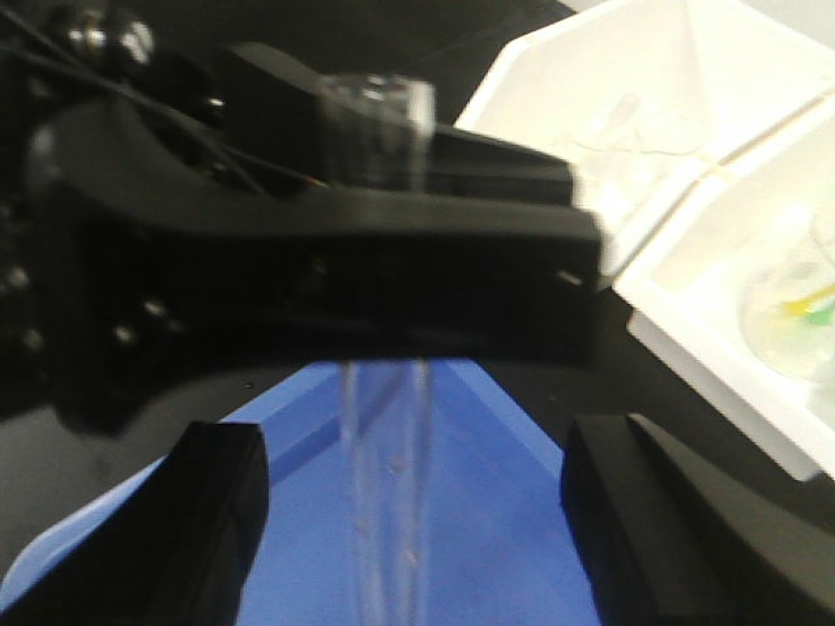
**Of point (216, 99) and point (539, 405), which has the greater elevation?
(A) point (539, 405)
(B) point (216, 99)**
B

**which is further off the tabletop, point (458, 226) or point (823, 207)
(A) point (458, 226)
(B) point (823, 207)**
A

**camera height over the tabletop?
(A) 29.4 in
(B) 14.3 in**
B

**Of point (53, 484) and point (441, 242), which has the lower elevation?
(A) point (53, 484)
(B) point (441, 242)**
A

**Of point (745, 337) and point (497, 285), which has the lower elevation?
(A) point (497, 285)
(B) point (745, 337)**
B

